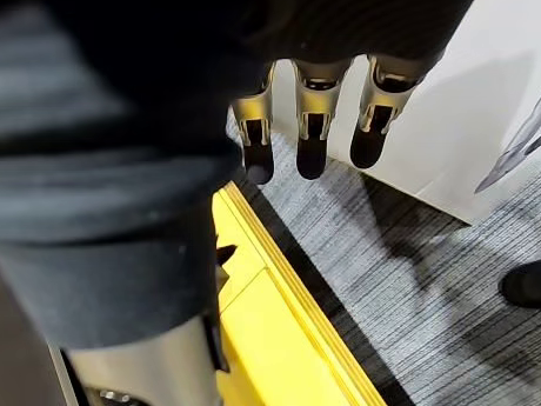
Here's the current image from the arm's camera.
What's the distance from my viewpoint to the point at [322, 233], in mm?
roughly 690 mm
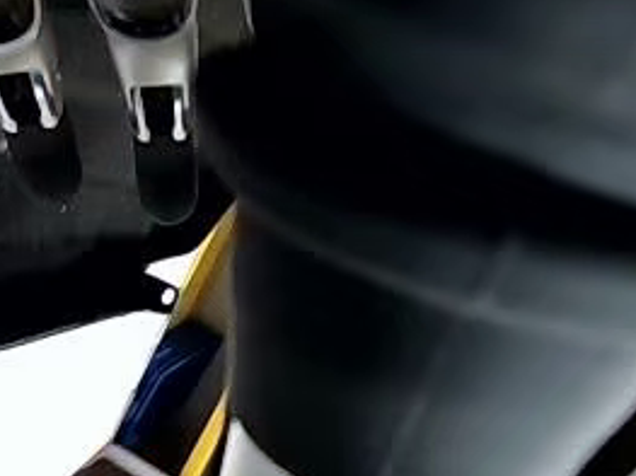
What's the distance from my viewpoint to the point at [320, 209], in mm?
roughly 73 mm
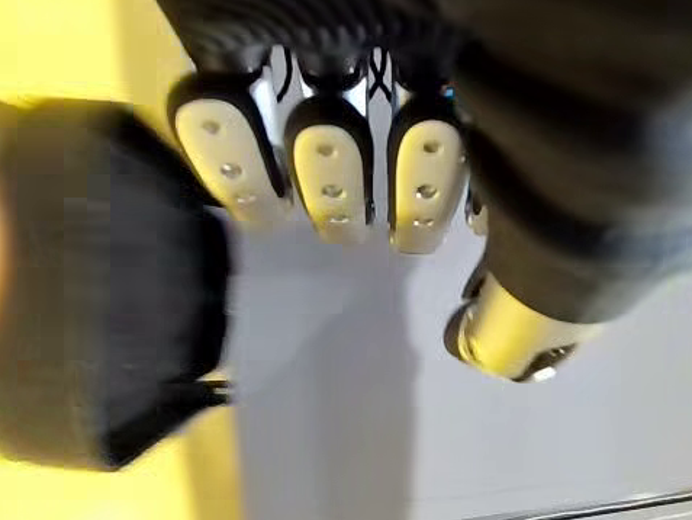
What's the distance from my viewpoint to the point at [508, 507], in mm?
roughly 821 mm
